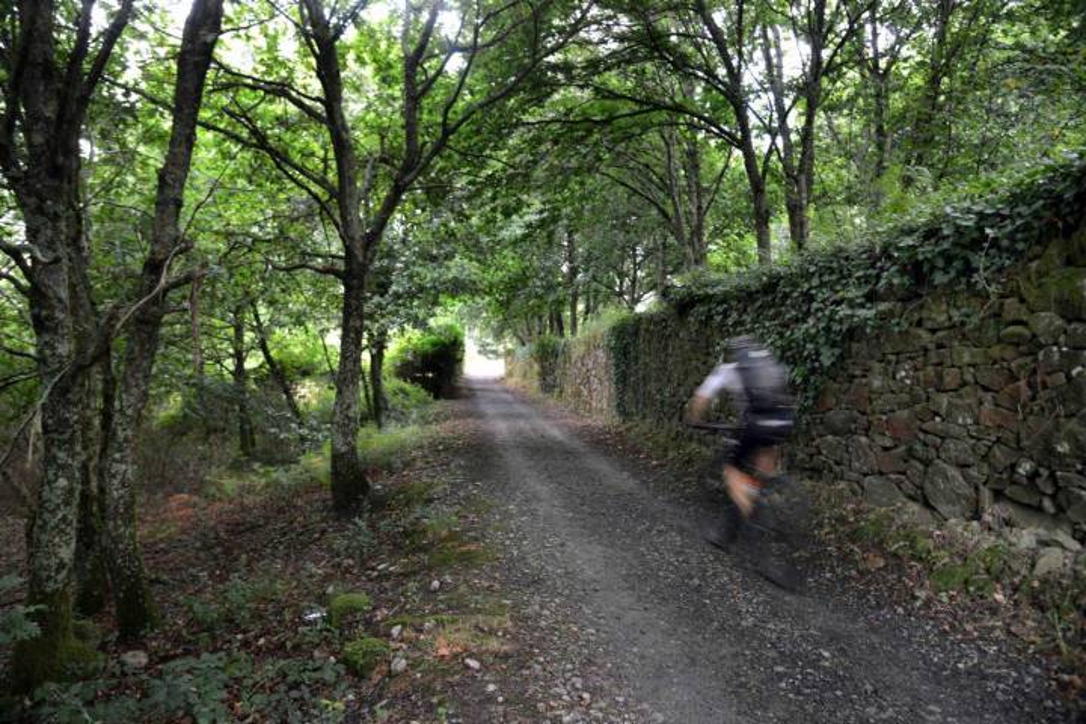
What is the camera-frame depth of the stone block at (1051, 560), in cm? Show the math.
Edges: (1035, 561), (1066, 561)
Physical size across the line of sight ≈ 23.3 cm
Size in pixels = 1066 - 1035 = 31 px
Focal length ≈ 570 px
Distance from the camera = focal length · physical size / size in pixels = 570 · 23.3 / 31 = 428.4 cm
